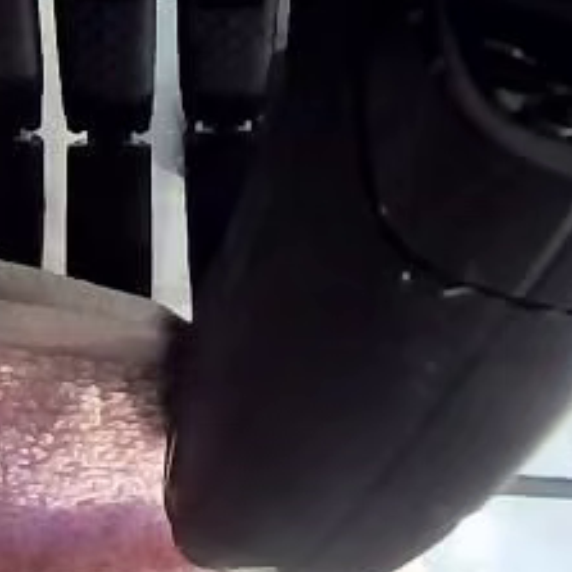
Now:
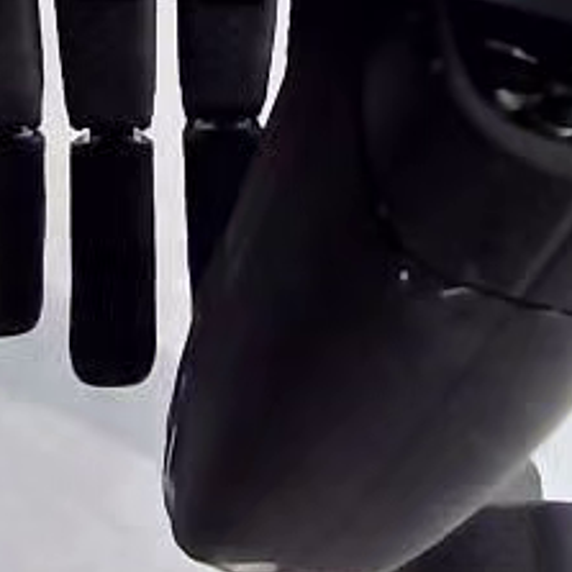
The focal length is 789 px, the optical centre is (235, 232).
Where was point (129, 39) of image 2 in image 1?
on the gripper
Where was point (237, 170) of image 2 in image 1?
on the gripper
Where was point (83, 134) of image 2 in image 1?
on the gripper
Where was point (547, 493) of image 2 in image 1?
hidden
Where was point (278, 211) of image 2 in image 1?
on the gripper
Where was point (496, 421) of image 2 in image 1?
on the gripper
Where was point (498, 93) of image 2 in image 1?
on the gripper
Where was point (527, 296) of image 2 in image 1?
on the gripper
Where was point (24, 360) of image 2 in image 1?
out of view
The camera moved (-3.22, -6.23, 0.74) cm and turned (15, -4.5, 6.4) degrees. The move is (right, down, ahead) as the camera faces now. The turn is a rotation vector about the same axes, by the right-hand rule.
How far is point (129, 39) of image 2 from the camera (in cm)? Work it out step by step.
Match in image 1: it moves with the camera, so can't triangulate
Estimated depth ≈ 13.0 cm
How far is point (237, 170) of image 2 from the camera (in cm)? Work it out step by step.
Match in image 1: it moves with the camera, so can't triangulate
Estimated depth ≈ 13.6 cm
